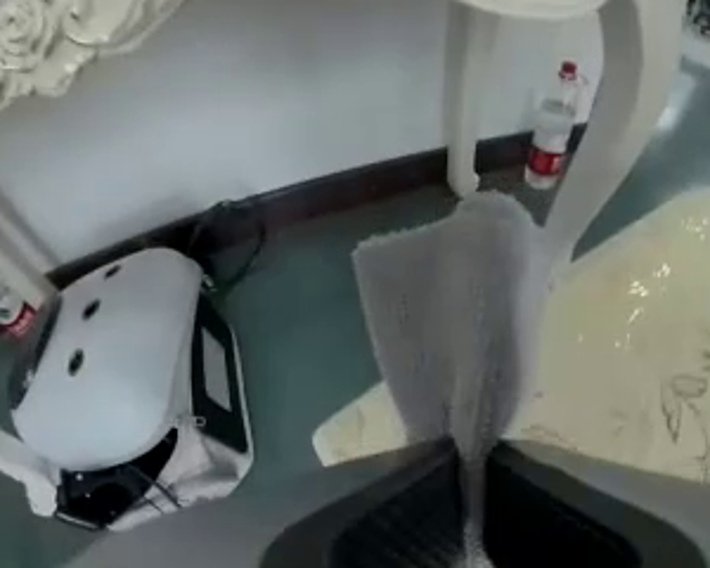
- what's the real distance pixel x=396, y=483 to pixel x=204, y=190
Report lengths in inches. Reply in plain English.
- Straight-line distance, pixel x=396, y=483 to pixel x=204, y=190: 28.1 inches.
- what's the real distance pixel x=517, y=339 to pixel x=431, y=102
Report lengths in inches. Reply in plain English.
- Straight-line distance, pixel x=517, y=339 to pixel x=431, y=102: 26.7 inches.
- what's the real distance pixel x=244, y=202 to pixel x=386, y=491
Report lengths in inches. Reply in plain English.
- Straight-line distance, pixel x=244, y=202 to pixel x=386, y=491: 28.2 inches.
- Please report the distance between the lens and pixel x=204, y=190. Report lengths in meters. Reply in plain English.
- Looking through the camera, pixel x=204, y=190 is about 0.689 meters away.
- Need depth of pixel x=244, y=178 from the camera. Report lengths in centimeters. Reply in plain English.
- Along the camera's viewing axis, pixel x=244, y=178 is 69.2 centimeters out.
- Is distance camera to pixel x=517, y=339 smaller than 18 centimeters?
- Yes.
